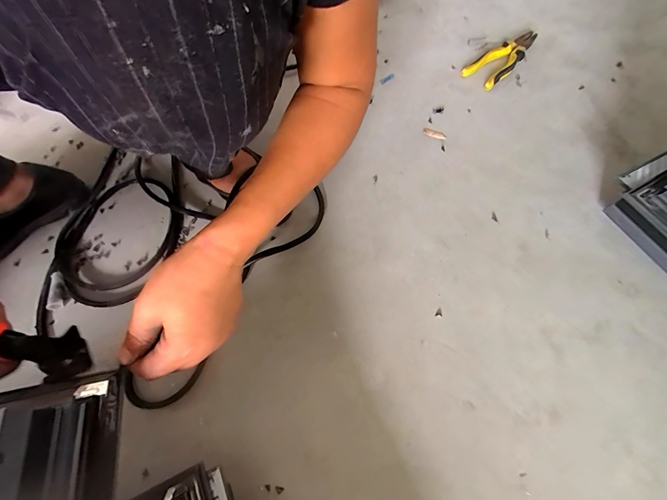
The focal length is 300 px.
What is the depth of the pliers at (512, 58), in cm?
62.4
